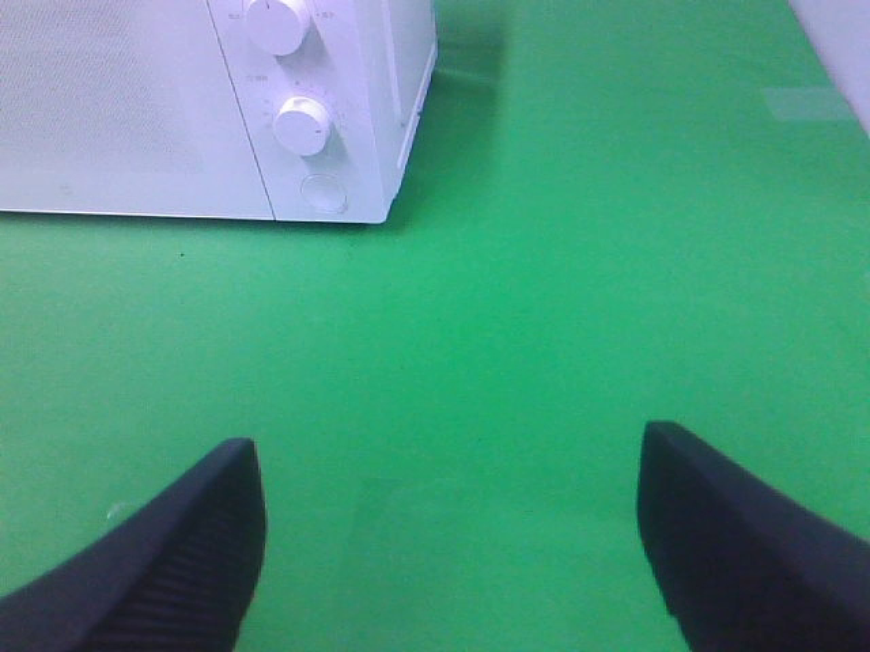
[request] For a student exercise: find the displacement, in the gripper frame, from the fingertips to the white microwave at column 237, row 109. Give it in m. Answer in JSON. Count right and down and forward as positive.
[reply] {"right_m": -0.129, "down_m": -0.028, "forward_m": 0.392}
